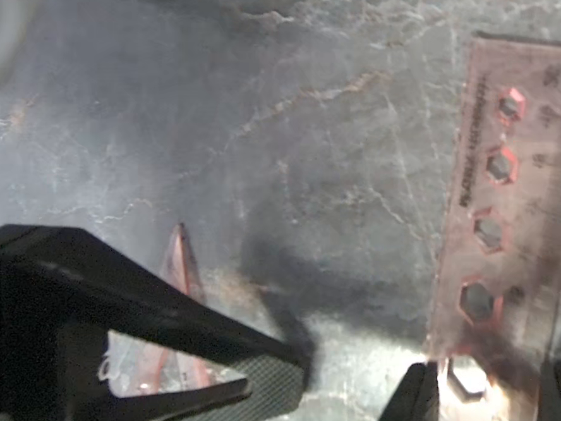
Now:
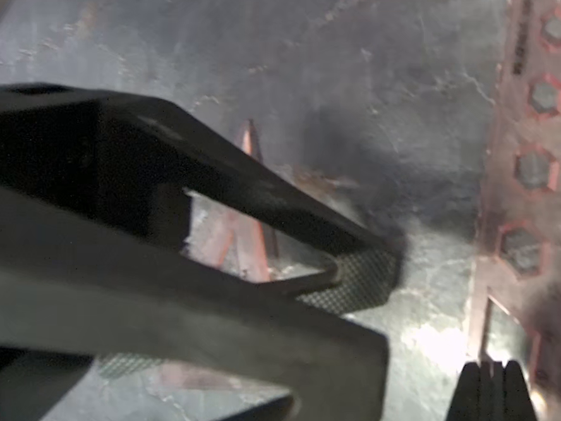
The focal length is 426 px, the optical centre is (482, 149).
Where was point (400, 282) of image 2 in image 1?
[325, 386]
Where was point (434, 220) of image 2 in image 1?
[354, 326]
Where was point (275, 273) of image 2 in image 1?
[215, 375]
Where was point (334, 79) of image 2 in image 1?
[255, 188]
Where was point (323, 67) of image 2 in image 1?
[245, 176]
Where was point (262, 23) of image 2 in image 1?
[186, 130]
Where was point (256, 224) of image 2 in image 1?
hidden
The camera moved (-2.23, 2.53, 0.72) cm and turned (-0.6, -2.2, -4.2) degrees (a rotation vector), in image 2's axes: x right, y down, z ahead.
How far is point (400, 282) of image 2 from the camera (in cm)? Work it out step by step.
Match in image 1: (325, 386)
Lens distortion: small, but non-square pixels can throw off triangulation
Depth by eye ~ 12.2 cm
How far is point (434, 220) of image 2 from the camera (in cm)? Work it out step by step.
Match in image 1: (354, 326)
Lens distortion: small, but non-square pixels can throw off triangulation
Depth by eye ~ 11.6 cm
